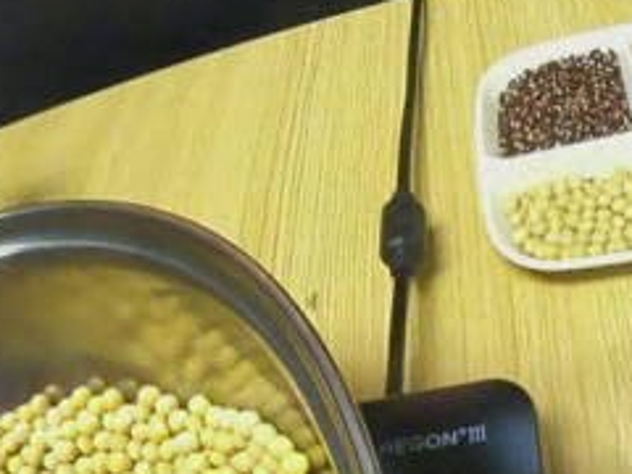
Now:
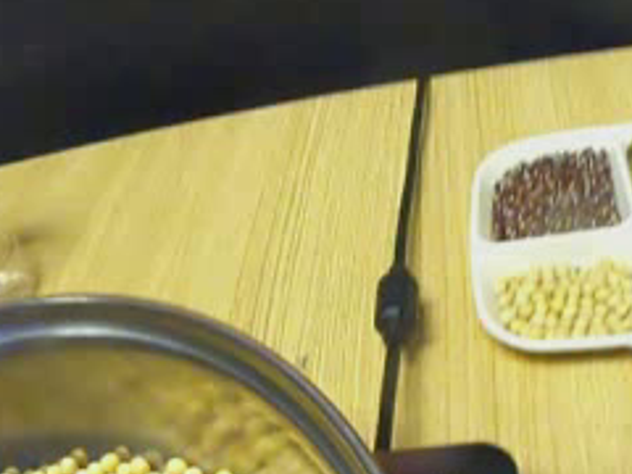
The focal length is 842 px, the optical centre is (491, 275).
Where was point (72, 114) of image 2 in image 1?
[61, 71]
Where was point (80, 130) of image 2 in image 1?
[70, 85]
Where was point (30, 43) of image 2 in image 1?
[13, 4]
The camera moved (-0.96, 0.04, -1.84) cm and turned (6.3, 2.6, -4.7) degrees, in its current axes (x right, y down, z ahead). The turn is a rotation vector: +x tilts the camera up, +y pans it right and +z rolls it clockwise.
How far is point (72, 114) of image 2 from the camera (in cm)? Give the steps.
In image 1: (61, 71)
Lens distortion: too large to triangulate
Depth ≈ 56.3 cm
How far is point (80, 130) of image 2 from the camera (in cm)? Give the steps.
In image 1: (70, 85)
Lens distortion: too large to triangulate
Depth ≈ 57.5 cm
